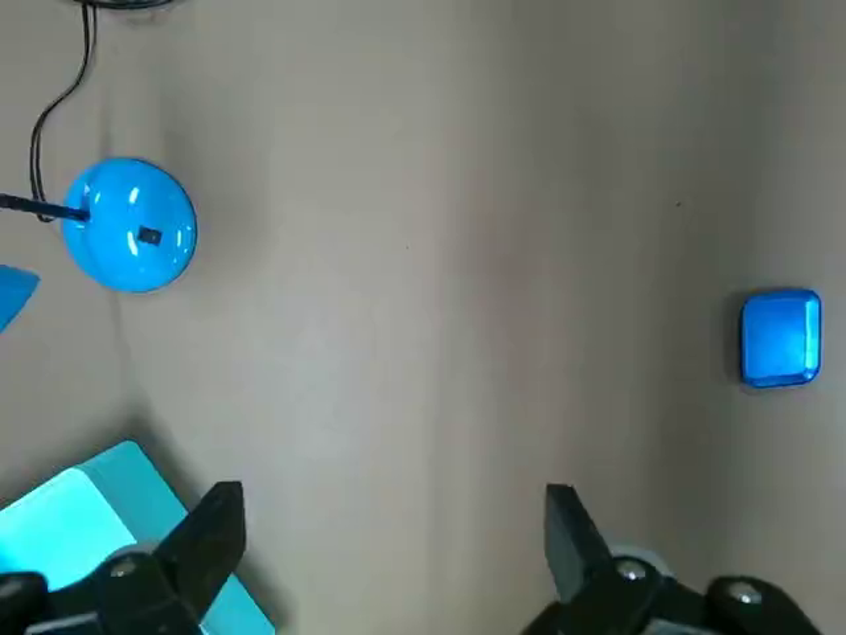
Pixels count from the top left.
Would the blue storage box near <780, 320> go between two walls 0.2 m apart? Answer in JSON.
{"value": true}
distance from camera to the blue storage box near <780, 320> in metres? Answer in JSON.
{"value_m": 0.559}
